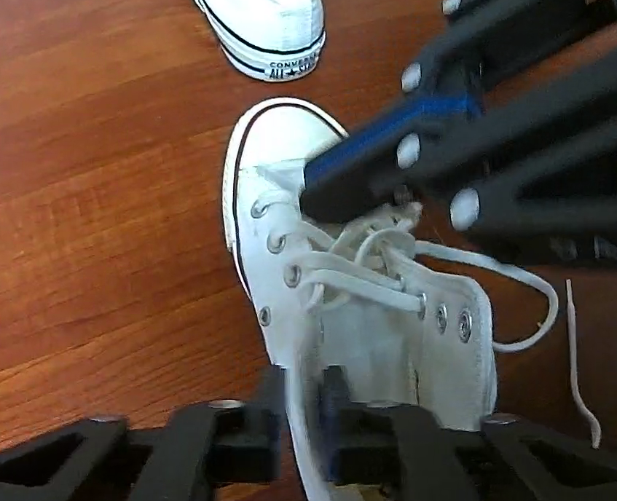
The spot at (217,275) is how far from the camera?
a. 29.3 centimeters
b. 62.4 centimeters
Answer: a. 29.3 centimeters
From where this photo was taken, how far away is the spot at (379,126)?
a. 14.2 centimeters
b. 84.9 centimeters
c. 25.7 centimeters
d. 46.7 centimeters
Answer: a. 14.2 centimeters
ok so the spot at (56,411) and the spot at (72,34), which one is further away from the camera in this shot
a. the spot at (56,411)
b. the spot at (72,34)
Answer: b. the spot at (72,34)
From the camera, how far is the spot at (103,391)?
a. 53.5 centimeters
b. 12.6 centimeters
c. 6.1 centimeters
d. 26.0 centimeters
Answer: d. 26.0 centimeters
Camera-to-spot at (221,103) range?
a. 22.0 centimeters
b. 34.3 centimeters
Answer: b. 34.3 centimeters
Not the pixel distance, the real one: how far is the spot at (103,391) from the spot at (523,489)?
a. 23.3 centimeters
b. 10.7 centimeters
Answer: a. 23.3 centimeters
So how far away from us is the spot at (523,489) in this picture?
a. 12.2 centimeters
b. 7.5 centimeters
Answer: b. 7.5 centimeters
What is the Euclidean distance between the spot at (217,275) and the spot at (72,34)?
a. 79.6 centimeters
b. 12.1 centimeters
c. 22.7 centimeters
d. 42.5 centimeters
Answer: c. 22.7 centimeters
